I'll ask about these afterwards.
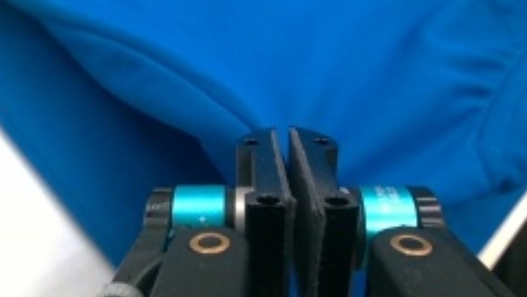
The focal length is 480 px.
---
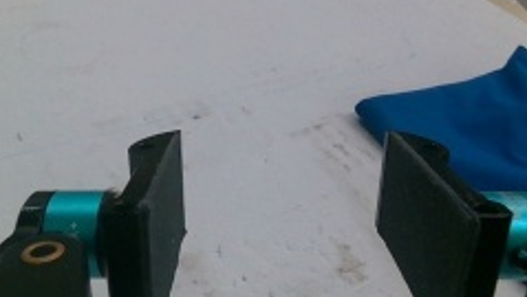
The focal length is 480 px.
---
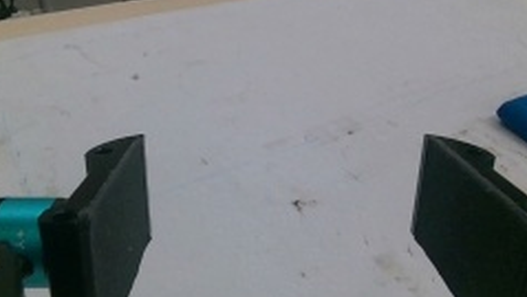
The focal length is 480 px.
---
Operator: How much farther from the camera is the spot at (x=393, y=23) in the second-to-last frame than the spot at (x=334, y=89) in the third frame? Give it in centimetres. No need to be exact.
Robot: 10 cm
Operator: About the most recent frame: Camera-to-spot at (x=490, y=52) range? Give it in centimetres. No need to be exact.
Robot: ~41 cm
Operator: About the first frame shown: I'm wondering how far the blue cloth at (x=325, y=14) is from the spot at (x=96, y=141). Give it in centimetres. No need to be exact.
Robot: ~10 cm
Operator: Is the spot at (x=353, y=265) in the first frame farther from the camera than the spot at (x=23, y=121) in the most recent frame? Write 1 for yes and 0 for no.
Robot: 0
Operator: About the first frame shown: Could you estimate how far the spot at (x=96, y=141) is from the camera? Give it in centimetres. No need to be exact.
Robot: ~15 cm
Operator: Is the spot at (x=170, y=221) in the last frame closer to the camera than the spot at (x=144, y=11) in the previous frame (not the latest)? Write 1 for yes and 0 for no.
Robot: 1
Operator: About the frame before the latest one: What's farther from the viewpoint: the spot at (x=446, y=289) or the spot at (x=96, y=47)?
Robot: The spot at (x=96, y=47)
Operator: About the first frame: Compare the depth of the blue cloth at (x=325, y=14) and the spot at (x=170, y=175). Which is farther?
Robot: The blue cloth at (x=325, y=14)
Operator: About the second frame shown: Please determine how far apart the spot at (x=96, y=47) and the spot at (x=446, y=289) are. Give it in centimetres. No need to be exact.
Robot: ~28 cm
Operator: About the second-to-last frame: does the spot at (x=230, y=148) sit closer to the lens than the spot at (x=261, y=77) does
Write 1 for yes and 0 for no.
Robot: 1
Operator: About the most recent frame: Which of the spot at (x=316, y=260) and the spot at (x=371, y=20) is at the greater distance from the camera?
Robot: The spot at (x=371, y=20)
